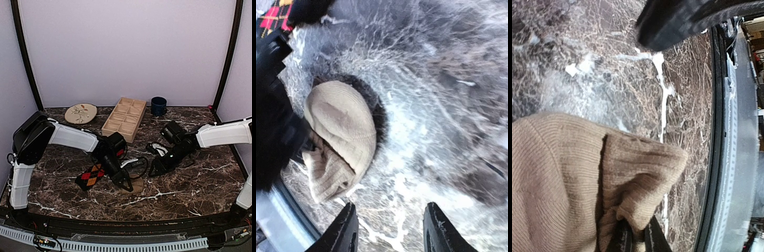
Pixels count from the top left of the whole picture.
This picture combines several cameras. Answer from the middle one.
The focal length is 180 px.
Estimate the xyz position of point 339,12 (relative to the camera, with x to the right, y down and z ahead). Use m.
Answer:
(-0.036, -0.095, 0.128)

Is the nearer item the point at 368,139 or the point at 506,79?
the point at 506,79

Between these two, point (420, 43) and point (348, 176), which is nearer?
point (420, 43)

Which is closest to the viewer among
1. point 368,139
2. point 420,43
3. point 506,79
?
point 506,79

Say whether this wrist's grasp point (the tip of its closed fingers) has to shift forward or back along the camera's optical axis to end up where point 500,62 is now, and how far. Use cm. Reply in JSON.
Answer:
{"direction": "back", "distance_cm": 1.7}

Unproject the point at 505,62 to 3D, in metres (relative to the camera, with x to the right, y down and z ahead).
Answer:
(0.065, -0.034, 0.075)

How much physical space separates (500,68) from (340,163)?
0.424 ft

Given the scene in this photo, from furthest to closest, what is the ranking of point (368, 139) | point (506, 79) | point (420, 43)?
point (368, 139) → point (420, 43) → point (506, 79)

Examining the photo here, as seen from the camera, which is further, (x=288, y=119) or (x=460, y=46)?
(x=288, y=119)

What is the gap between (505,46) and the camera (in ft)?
0.240

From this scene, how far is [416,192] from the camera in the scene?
4.74 inches

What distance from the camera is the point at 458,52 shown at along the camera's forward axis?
8.8 centimetres

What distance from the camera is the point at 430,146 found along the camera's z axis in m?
0.109

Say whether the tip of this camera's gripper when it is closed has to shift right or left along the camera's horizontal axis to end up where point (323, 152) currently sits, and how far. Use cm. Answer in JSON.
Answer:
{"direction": "left", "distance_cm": 5.5}

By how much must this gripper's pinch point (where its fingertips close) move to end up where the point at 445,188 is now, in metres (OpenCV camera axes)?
(0.036, -0.011, 0.014)

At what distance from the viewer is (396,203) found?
13.2 cm

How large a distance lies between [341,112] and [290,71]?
0.107 m

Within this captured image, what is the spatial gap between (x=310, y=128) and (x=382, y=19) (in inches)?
4.13

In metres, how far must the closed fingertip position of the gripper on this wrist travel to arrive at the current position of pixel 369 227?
0.081

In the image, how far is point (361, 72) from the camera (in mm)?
127

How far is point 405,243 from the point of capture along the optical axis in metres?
0.136

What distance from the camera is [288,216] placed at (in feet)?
0.888

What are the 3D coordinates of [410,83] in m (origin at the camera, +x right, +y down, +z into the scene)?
(0.018, -0.026, 0.108)

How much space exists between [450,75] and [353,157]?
88mm

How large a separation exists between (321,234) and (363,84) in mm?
222

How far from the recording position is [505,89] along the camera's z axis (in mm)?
78

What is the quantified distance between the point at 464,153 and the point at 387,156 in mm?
54
